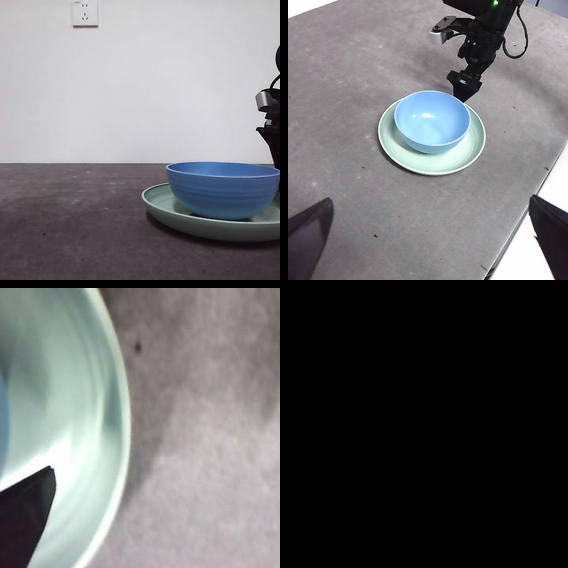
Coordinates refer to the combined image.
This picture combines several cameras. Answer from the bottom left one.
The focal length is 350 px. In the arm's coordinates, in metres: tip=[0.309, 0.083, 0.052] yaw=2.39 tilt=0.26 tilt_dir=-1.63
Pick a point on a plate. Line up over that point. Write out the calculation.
Plate: pixel (68, 400)
Where the gripper would land: (190, 448)
Offset right in the image ≈ -0.052 m
Offset up in the image ≈ 0.018 m
Image right, in the arm's axes = (cos(yaw), sin(yaw)) = (cos(2.39), sin(2.39)) = (-0.731, 0.683)
Image up, in the arm's axes = (-sin(yaw), cos(yaw)) = (-0.683, -0.731)
Move = offset right · image right + offset up · image up = -0.052 · (-0.731, 0.683) + 0.018 · (-0.683, -0.731) = (0.026, -0.049) m
Target = tip + move = (0.309, 0.083) + (0.026, -0.049) = (0.335, 0.034) m
Distance to move = √(0.026² + (-0.049)²) = 0.055 m
Lined up before the move (within 0.02 m)? 0.055 ≥ 0.02, so no
